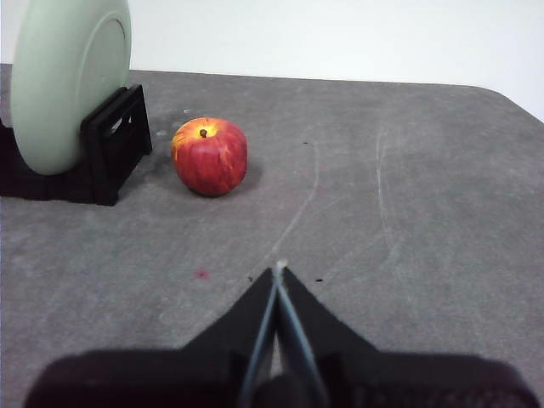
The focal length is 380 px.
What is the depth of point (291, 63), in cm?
70.8
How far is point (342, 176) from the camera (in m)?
0.424
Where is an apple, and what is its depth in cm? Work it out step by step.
Position in the image: (208, 144)
Opposite edges: (209, 117), (209, 195)
Size in pixels = 195 - 117 = 78 px
Physical size ≈ 7.6 cm
Distance = focal length * physical size / size in pixels = 380 * 7.6 / 78 = 37.0 cm
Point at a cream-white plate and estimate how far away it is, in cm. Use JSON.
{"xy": [72, 53], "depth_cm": 28.1}
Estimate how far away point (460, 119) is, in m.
0.581
